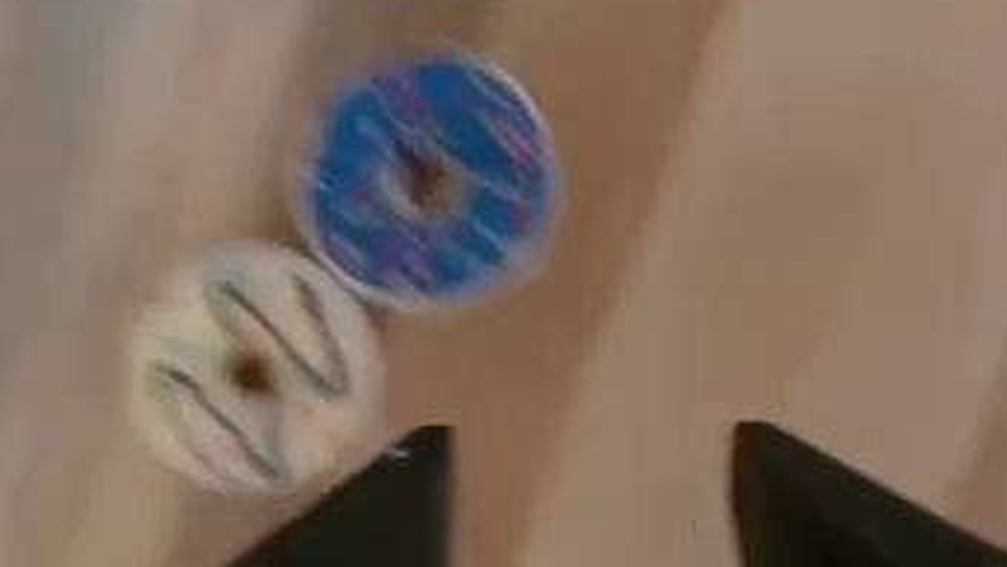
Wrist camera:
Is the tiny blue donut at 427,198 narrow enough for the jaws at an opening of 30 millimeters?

No

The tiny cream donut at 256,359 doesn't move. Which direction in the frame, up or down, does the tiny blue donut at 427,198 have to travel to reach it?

down

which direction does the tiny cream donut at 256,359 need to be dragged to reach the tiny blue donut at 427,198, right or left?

right

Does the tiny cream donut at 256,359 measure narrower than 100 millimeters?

Yes

